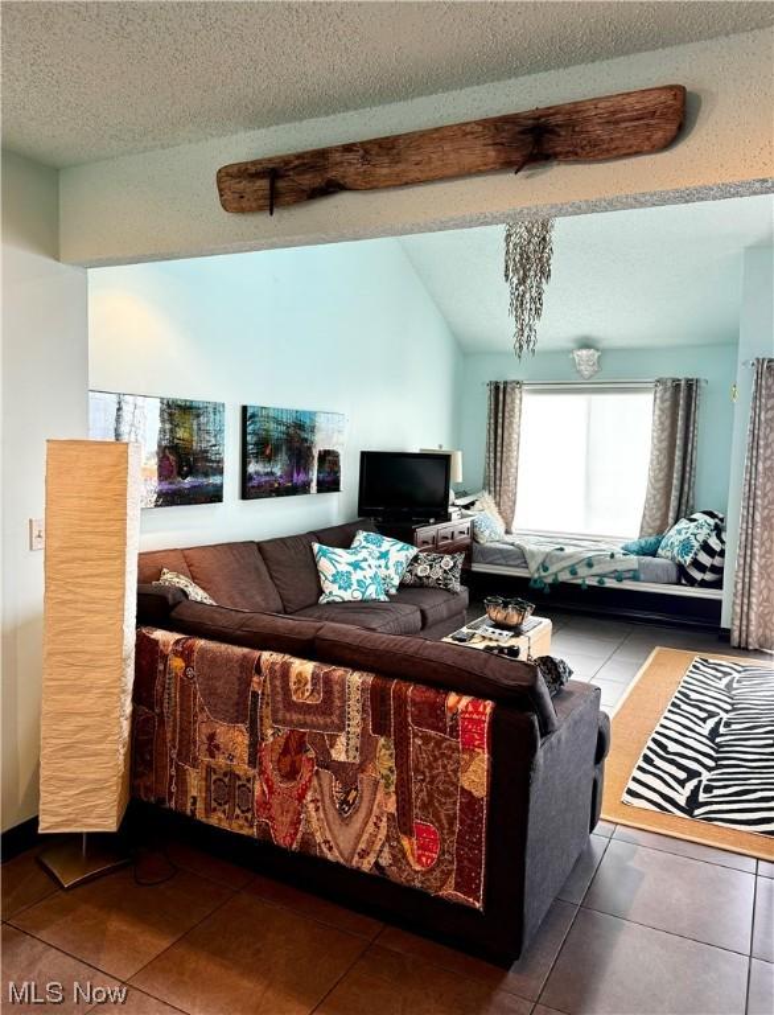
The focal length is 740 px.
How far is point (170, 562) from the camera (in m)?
3.676
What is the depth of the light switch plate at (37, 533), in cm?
261.1
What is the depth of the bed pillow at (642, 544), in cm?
648.8
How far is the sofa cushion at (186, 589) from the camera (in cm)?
355.3
